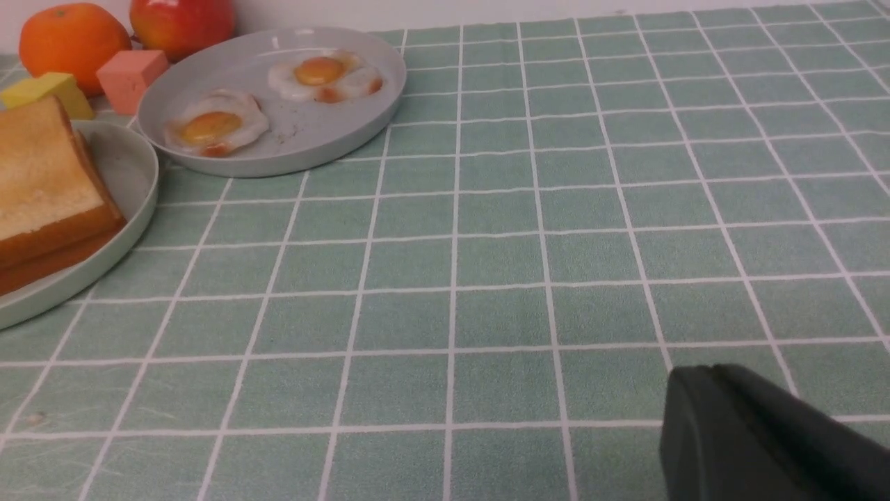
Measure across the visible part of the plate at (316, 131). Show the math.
True size ≈ 18.2 cm
Edges: (138, 124), (405, 81)
Size in pixels = sqrt((405 - 138)^2 + (124 - 81)^2) = 270 px
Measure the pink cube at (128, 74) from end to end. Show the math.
True size ≈ 4.7 cm
Edges: (109, 102), (146, 50)
Size in pixels = sqrt((146 - 109)^2 + (102 - 50)^2) = 64 px
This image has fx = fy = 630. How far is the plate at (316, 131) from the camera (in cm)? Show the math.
Distance = focal length * true size / size in pixels = 630 * 18.2 / 270 = 42.5 cm
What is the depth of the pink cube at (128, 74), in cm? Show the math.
Distance = focal length * true size / size in pixels = 630 * 4.7 / 64 = 46.3 cm
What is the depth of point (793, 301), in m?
0.298
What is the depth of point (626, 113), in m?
0.428
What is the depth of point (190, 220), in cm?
37.5
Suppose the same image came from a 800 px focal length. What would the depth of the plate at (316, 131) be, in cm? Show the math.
Distance = focal length * true size / size in pixels = 800 * 18.2 / 270 = 53.9 cm
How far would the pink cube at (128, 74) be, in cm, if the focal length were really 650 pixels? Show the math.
Distance = focal length * true size / size in pixels = 650 * 4.7 / 64 = 47.7 cm
